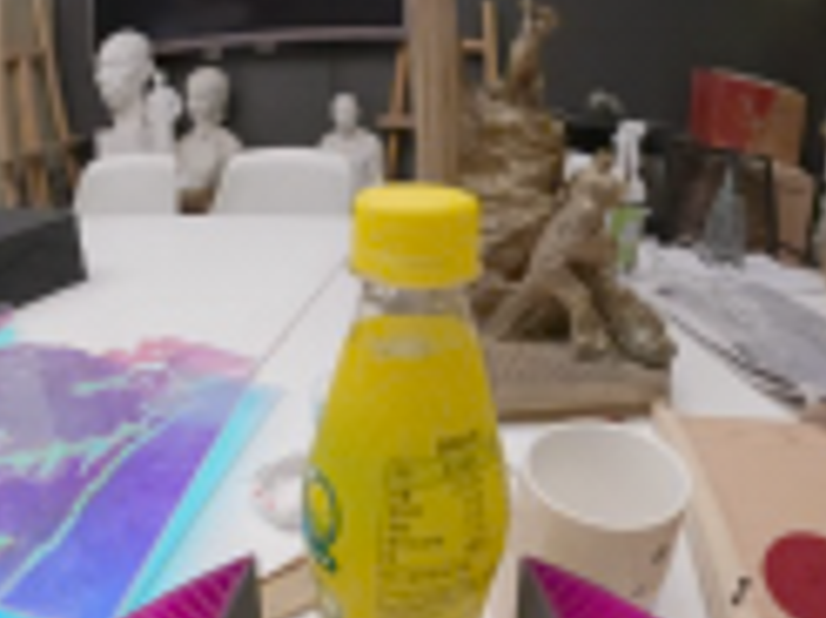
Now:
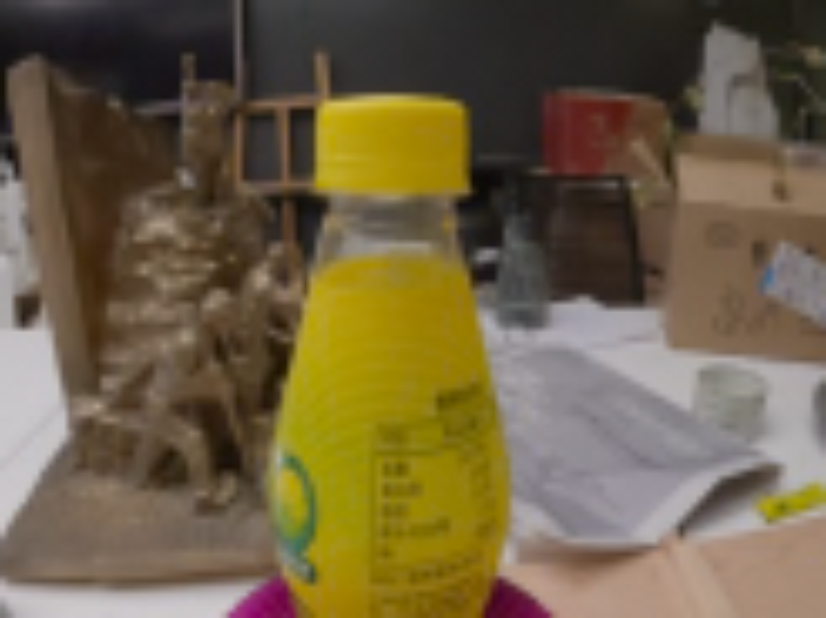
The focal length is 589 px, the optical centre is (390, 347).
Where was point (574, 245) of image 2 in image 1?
hidden
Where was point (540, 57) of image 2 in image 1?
[690, 34]
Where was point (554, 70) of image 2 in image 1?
[701, 48]
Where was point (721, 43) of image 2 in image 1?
out of view
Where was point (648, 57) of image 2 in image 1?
[784, 49]
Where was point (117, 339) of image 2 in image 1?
hidden
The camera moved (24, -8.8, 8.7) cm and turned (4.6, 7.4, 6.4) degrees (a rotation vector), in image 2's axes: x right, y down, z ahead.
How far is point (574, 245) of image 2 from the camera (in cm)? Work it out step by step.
Match in image 1: hidden, so can't triangulate
Depth ≈ 193.7 cm
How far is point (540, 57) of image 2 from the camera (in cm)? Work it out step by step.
Match in image 1: (690, 34)
Lens distortion: too large to triangulate
Depth ≈ 213.9 cm
